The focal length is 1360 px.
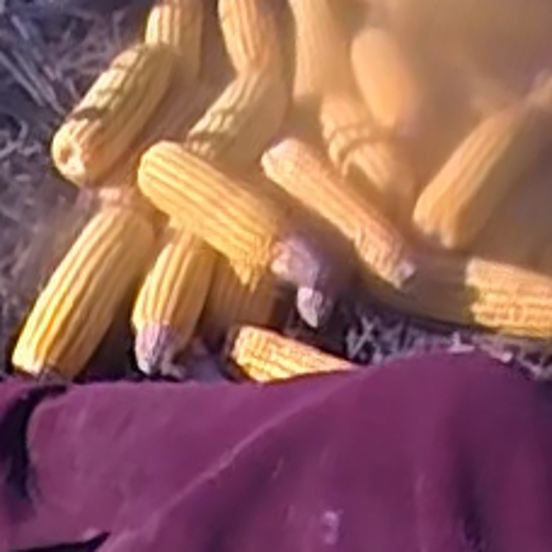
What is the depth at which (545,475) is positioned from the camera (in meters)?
0.59

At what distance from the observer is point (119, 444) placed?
2.640 ft

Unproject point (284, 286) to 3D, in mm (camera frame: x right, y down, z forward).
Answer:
(6, 9, 1090)

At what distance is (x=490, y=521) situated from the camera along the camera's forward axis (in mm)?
576

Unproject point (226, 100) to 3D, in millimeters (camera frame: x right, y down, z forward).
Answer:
(-46, -161, 1252)

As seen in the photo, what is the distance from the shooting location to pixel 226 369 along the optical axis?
1043mm

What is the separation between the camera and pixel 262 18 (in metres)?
1.36

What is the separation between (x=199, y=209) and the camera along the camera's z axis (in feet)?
3.55

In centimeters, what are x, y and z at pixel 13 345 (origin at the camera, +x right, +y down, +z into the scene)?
(-20.5, 5.4, 104.6)

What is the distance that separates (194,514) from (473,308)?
47.3 cm

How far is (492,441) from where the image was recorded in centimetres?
59.9

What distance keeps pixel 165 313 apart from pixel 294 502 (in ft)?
1.33

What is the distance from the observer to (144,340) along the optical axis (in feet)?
3.31

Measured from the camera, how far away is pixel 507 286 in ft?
3.63
